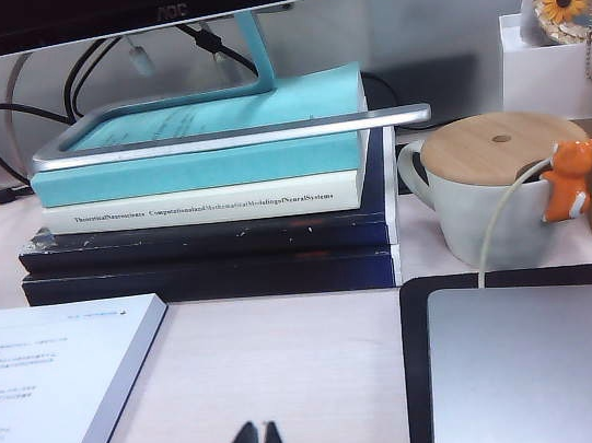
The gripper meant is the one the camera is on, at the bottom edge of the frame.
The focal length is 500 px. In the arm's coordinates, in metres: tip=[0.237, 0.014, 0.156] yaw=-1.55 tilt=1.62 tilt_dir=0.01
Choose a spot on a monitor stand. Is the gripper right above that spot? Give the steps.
Monitor stand: pixel (229, 127)
Going straight down, the gripper lands: below the image
Offset right in the image ≈ -0.069 m
Offset up in the image ≈ 0.324 m
Image right, in the arm's axes = (cos(yaw), sin(yaw)) = (cos(-1.55), sin(-1.55)) = (0.021, -1.000)
Image up, in the arm's axes = (-sin(yaw), cos(yaw)) = (1.000, 0.021)
Move = offset right × image right + offset up × image up = -0.069 × (0.021, -1.000) + 0.324 × (1.000, 0.021) = (0.323, 0.076) m
Target = tip + move = (0.237, 0.014) + (0.323, 0.076) = (0.560, 0.090) m
Length of the move = √(0.323² + 0.076²) = 0.332 m
Lined up (within 0.02 m)? 0.332 ≥ 0.02, so no
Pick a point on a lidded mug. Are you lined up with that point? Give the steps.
Lidded mug: pixel (490, 193)
Going straight down, the gripper lands: below the image
Offset right in the image ≈ 0.102 m
Offset up in the image ≈ 0.212 m
Image right, in the arm's axes = (cos(yaw), sin(yaw)) = (cos(-1.55), sin(-1.55)) = (0.021, -1.000)
Image up, in the arm's axes = (-sin(yaw), cos(yaw)) = (1.000, 0.021)
Move = offset right × image right + offset up × image up = 0.102 × (0.021, -1.000) + 0.212 × (1.000, 0.021) = (0.214, -0.098) m
Target = tip + move = (0.237, 0.014) + (0.214, -0.098) = (0.451, -0.084) m
Length of the move = √(0.214² + (-0.098)²) = 0.235 m
Lined up (within 0.02 m)? 0.235 ≥ 0.02, so no
